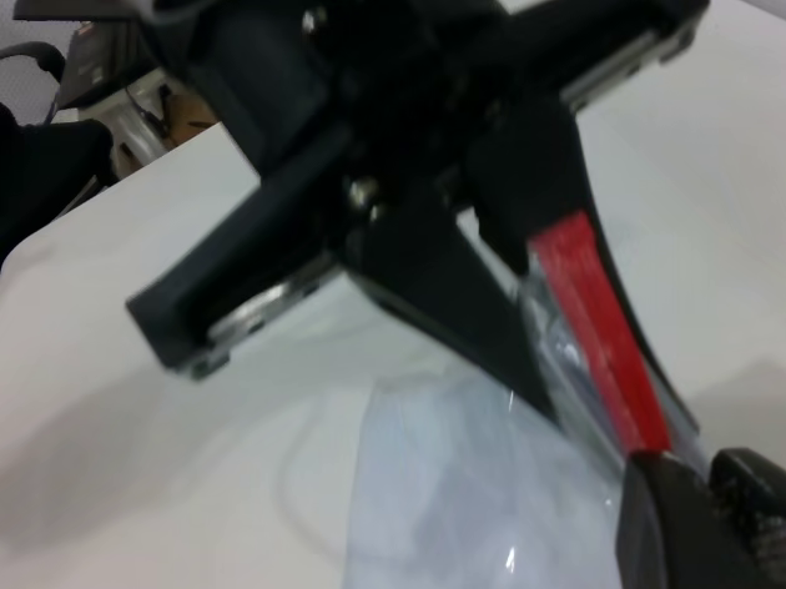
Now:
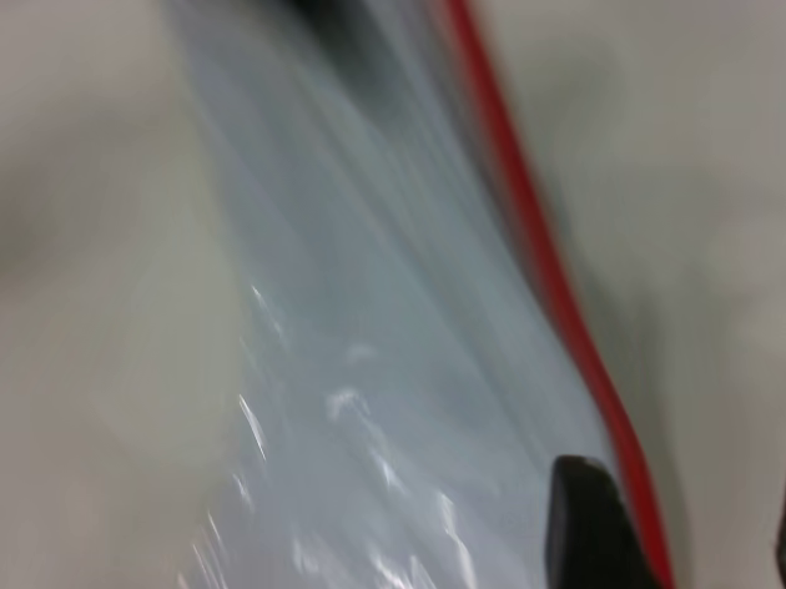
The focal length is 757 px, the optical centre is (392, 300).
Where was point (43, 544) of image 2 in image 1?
out of view
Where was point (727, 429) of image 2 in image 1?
out of view
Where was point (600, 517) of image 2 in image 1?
on the gripper
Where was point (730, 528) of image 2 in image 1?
out of view
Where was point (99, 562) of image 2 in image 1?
out of view
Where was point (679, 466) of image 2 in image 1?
out of view
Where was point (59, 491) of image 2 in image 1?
out of view
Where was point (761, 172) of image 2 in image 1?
out of view
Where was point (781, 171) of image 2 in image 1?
out of view
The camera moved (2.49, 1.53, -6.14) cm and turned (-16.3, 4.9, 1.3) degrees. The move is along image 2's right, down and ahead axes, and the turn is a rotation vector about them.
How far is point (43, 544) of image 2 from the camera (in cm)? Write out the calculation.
Match in image 1: out of view, so can't triangulate
Depth ≈ 37.4 cm
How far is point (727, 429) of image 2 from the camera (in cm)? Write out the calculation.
Match in image 1: out of view, so can't triangulate
Depth ≈ 26.6 cm
